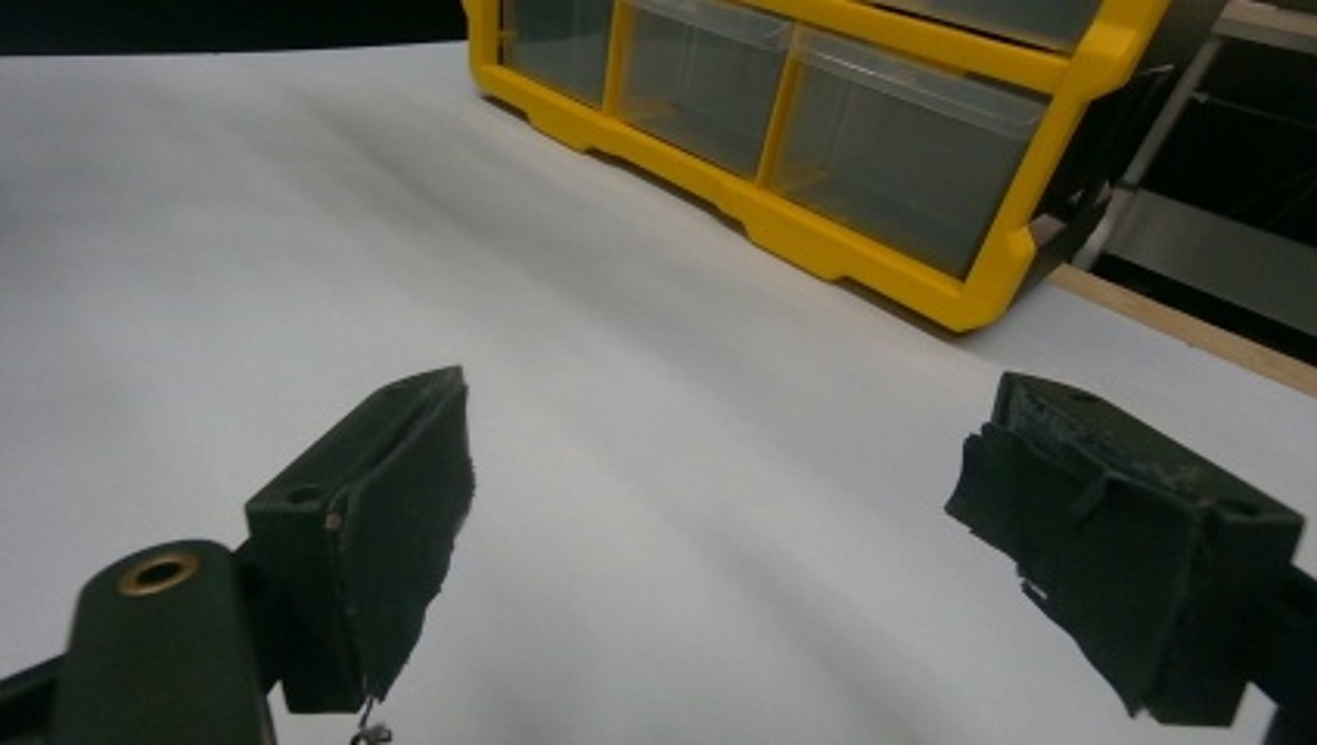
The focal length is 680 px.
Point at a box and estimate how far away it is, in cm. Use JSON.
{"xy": [908, 135], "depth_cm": 29.5}
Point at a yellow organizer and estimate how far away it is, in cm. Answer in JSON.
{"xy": [865, 125], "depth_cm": 30.8}
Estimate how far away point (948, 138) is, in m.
0.283
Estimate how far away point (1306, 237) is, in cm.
128.2
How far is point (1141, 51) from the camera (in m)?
0.232
